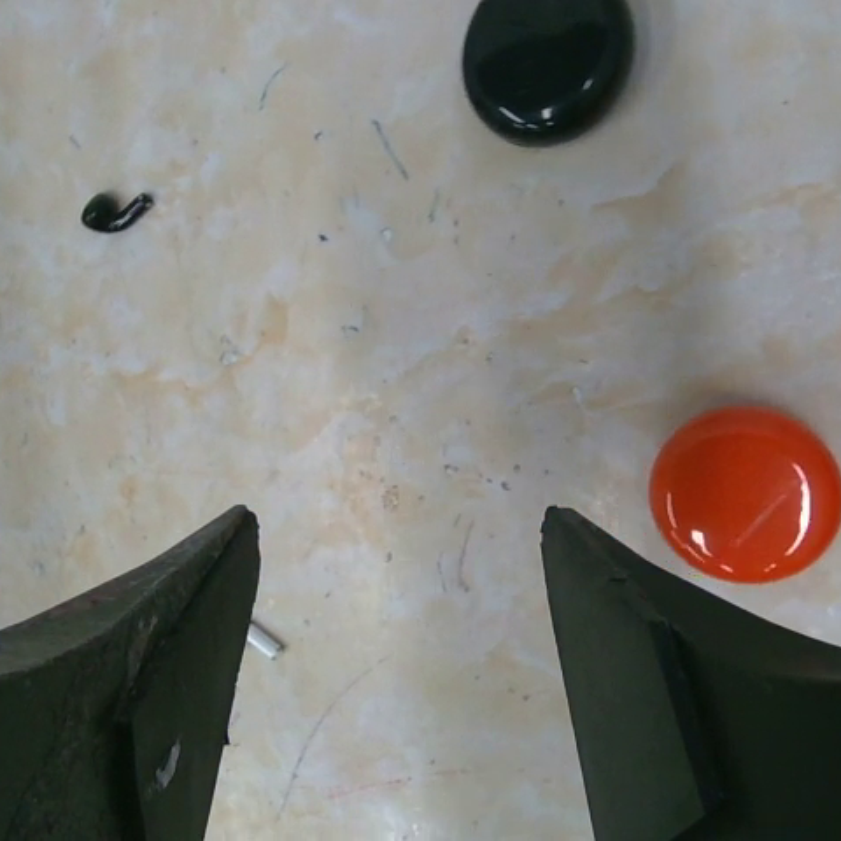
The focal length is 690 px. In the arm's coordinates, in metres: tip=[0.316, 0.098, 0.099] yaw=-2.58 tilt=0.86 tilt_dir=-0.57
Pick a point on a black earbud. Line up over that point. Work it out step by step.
Black earbud: at (100, 214)
Where the gripper would land: (523, 461)
Offset right in the image ≈ -0.176 m
Offset up in the image ≈ 0.090 m
Image right, in the arm's axes = (cos(yaw), sin(yaw)) = (cos(-2.58), sin(-2.58)) = (-0.846, -0.533)
Image up, in the arm's axes = (-sin(yaw), cos(yaw)) = (0.533, -0.846)
Move = offset right * image right + offset up * image up = -0.176 * (-0.846, -0.533) + 0.090 * (0.533, -0.846) = (0.197, 0.018) m
Target = tip + move = (0.316, 0.098) + (0.197, 0.018) = (0.513, 0.116) m
Distance to move = sqrt(0.197^2 + 0.018^2) = 0.198 m
Lined up already (within 0.02 m)? 0.198 >= 0.02, so no
